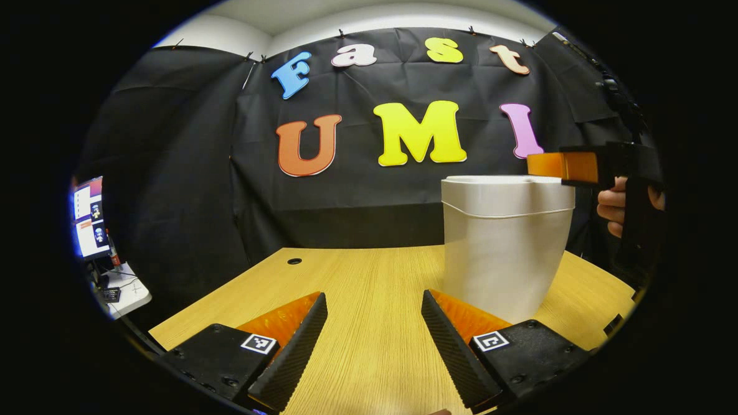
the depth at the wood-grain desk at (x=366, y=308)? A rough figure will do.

38 centimeters

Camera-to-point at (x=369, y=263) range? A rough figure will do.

62 centimeters

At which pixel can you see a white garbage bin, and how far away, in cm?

(x=503, y=246), 22 centimeters

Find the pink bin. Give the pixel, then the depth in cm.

I can't see the pink bin here.

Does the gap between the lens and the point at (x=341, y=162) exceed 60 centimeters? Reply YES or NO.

YES

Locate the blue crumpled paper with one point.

I don't see any blue crumpled paper in this image.

